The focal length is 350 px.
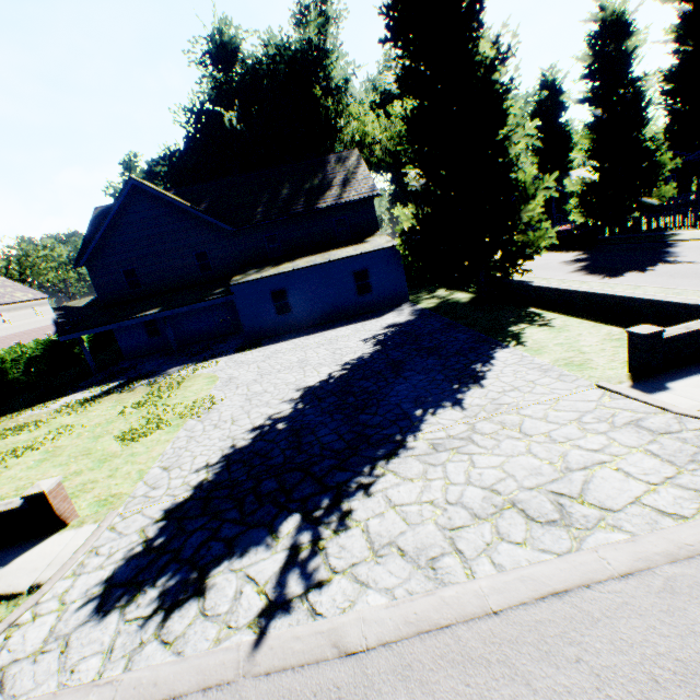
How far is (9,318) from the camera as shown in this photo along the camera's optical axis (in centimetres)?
4072

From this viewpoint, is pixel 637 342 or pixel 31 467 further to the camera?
pixel 31 467

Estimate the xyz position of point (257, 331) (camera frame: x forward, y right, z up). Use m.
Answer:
(21.08, -5.57, 1.09)

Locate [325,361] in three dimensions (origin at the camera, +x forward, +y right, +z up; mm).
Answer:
(13375, -940, -439)

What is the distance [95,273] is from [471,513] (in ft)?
92.0

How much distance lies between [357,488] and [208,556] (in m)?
2.40

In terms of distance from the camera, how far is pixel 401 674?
3221 mm

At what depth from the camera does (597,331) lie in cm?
998

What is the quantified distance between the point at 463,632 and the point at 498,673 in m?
0.42

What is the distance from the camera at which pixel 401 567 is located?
4.22 meters

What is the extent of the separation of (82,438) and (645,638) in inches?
555

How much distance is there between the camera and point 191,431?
985 cm

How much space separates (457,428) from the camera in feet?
22.7

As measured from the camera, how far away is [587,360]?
332 inches

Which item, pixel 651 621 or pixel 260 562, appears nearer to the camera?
pixel 651 621

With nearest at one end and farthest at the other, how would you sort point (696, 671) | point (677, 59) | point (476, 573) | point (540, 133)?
point (696, 671) → point (476, 573) → point (677, 59) → point (540, 133)

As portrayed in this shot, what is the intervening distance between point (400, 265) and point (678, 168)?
4266 centimetres

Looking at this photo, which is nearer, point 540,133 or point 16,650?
point 16,650

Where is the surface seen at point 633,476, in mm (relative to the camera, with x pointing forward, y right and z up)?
(4738, 3842, -1710)

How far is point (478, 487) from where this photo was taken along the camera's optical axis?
16.9ft

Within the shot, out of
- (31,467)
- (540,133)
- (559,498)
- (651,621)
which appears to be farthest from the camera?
(540,133)

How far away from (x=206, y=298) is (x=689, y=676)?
2163 centimetres

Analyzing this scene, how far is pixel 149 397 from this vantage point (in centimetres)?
1398
